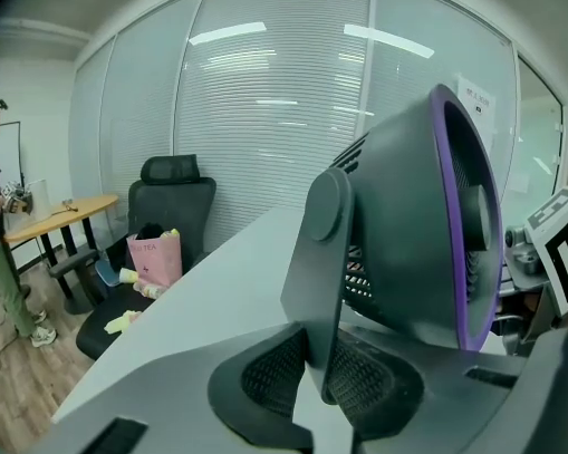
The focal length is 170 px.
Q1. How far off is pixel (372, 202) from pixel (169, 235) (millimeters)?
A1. ~874 millimeters

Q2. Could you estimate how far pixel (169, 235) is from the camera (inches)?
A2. ~28.7 inches

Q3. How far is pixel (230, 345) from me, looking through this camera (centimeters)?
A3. ~7.1 centimeters

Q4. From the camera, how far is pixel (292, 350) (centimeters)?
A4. ~8.2 centimeters

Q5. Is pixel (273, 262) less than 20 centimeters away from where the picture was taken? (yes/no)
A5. no

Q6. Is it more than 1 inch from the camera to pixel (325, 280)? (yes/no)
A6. yes

